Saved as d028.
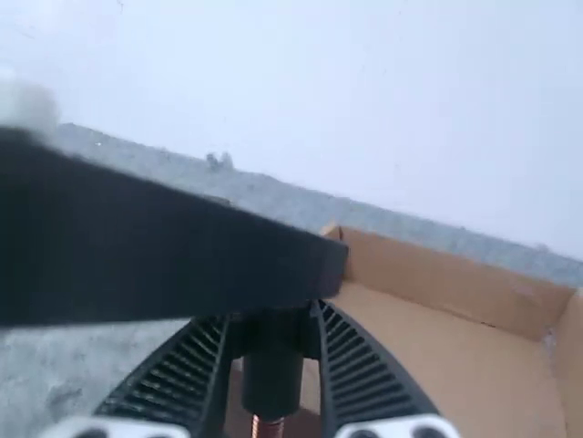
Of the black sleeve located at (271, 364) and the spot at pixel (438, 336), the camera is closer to the black sleeve located at (271, 364).
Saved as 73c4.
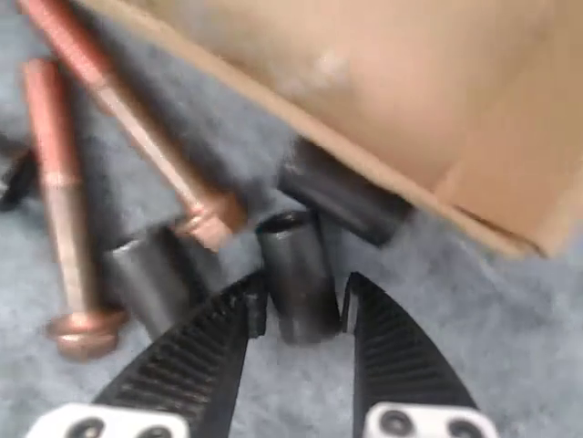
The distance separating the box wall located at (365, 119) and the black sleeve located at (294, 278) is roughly 49 mm.
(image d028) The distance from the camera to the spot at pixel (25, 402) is 174 mm.
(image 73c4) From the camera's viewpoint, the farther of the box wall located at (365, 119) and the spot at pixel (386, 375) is the box wall located at (365, 119).
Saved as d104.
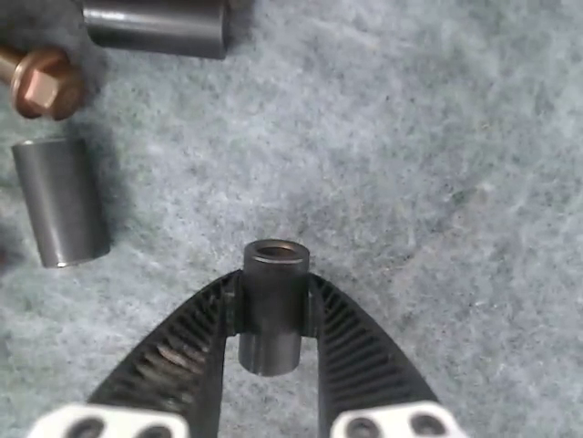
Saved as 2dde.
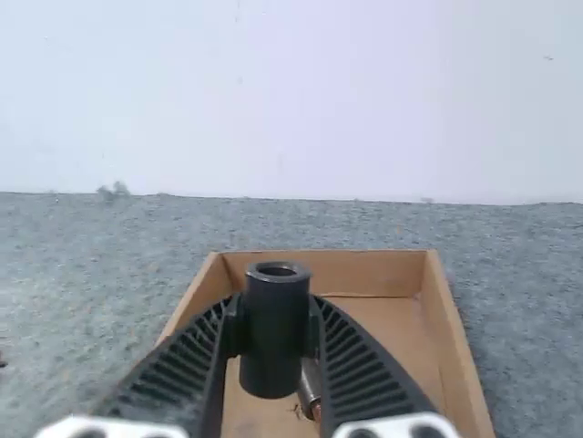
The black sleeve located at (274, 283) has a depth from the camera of 110 mm.
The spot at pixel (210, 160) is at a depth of 442 mm.
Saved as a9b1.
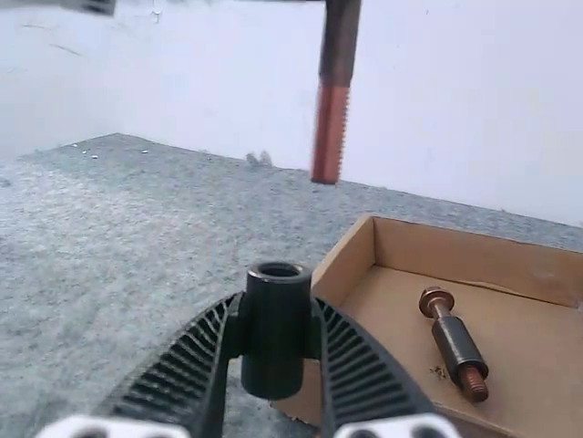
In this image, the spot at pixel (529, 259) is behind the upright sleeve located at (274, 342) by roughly 146 mm.
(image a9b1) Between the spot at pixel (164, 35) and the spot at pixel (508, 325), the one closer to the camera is the spot at pixel (508, 325).
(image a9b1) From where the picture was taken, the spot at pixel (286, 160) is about 513 mm away.
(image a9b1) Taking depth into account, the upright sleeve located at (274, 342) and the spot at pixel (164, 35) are 531 mm apart.
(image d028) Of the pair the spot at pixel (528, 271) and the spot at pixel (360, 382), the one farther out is the spot at pixel (528, 271).
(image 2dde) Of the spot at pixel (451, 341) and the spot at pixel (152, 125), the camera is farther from the spot at pixel (152, 125).
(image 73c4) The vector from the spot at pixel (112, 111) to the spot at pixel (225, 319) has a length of 58 mm.
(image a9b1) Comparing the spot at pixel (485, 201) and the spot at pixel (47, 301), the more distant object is the spot at pixel (485, 201).
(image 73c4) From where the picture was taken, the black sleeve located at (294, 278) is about 109 mm away.
